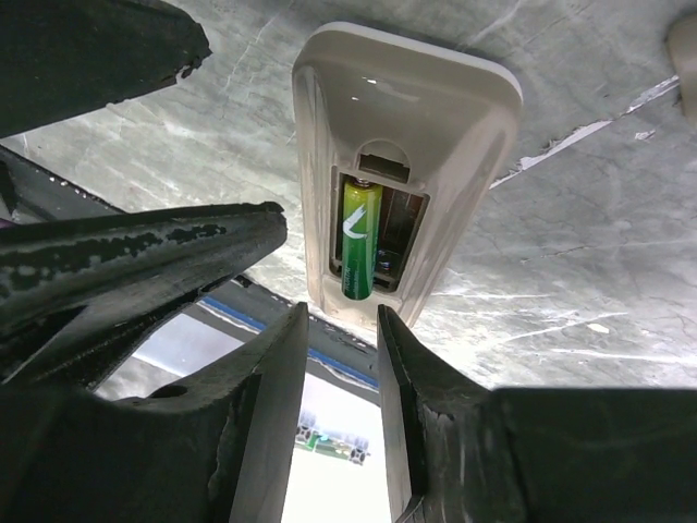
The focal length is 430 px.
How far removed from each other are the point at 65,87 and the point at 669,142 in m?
0.121

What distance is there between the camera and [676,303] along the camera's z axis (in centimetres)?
13.9

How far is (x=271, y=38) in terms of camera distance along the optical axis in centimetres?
10.3

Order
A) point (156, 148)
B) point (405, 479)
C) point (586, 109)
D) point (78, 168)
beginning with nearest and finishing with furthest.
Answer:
point (405, 479) < point (586, 109) < point (156, 148) < point (78, 168)

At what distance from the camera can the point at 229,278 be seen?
76 millimetres

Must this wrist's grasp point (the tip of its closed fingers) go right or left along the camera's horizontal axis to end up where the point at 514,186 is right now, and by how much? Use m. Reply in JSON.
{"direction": "right", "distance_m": 0.049}

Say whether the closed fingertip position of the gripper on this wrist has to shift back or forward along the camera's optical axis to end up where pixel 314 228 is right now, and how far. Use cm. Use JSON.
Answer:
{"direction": "back", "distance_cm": 1.9}

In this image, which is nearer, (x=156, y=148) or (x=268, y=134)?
(x=268, y=134)

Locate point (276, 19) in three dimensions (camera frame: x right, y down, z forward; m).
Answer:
(-0.019, -0.055, 0.098)

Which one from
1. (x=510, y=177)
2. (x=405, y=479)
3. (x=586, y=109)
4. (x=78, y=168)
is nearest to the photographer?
(x=405, y=479)

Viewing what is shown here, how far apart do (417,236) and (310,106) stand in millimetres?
44

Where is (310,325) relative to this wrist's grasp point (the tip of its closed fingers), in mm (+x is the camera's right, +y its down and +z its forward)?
(-24, 23, 124)

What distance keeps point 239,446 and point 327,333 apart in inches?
8.37

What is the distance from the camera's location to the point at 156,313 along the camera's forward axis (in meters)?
0.070

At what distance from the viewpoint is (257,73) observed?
11.4 cm

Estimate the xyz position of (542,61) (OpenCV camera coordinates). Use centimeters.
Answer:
(3.8, -4.1, 8.7)

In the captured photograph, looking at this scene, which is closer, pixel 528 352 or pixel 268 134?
pixel 268 134

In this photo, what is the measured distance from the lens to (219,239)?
2.39 inches

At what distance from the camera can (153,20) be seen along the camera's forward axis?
7.1cm

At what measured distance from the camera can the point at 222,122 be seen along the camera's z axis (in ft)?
0.442

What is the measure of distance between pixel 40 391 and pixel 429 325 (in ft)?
0.636

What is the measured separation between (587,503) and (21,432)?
4.1 centimetres

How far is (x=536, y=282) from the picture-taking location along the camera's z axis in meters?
0.155

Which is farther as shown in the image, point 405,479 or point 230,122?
point 230,122

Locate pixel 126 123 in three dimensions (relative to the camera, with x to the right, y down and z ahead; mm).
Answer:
(-82, -48, 152)

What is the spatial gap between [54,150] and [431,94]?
183 millimetres

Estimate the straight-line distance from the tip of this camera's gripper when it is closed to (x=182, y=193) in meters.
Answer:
0.090
